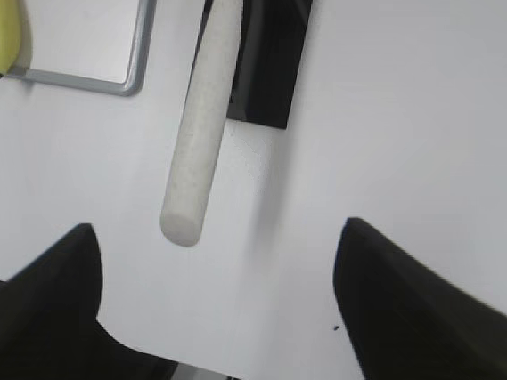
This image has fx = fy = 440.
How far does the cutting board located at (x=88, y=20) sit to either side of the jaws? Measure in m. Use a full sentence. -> The TCP must translate sideways to align with the cutting board located at (x=88, y=20), by 0.094 m left.
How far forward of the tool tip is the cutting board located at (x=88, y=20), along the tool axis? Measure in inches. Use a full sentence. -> The forward offset of the cutting board located at (x=88, y=20) from the gripper's fingertips along the gripper's pointing direction is 9.8 in.
